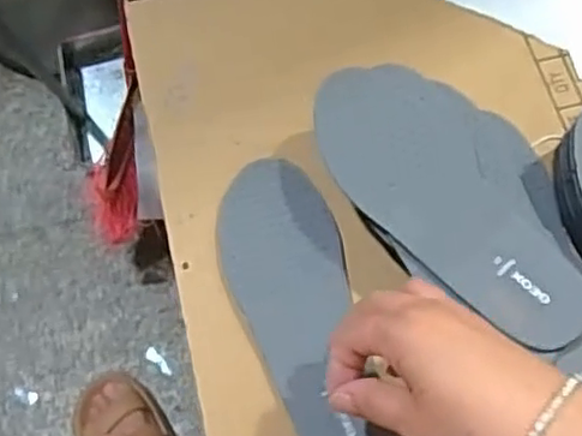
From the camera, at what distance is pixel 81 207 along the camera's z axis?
3.687 ft

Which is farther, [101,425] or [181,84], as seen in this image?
[101,425]

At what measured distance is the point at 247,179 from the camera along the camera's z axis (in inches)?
18.98

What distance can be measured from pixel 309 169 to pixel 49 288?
0.693 m

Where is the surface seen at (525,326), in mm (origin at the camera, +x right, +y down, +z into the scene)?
(125, 58, 407)

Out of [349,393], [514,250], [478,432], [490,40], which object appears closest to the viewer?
[478,432]

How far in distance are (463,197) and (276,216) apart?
0.374 feet

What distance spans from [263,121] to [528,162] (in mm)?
174

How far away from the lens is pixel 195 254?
1.547 ft

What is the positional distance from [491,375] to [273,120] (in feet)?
0.841

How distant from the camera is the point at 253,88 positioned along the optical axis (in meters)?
0.518

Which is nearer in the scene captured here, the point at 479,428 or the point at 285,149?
the point at 479,428

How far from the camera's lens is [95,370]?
3.371ft

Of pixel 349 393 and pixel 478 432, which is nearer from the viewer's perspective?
pixel 478 432

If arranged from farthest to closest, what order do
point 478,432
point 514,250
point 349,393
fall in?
point 514,250 > point 349,393 > point 478,432

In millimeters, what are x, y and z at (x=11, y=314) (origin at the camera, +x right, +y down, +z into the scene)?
(-399, 137, 1054)

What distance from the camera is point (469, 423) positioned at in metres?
0.302

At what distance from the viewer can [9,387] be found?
3.311 feet

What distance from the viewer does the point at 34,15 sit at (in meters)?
1.197

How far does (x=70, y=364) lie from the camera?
3.365 ft

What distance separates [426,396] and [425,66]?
0.867 ft

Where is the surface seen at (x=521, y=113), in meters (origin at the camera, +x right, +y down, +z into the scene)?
(0.152, -0.069, 0.506)

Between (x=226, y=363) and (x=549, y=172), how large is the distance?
23.7 cm
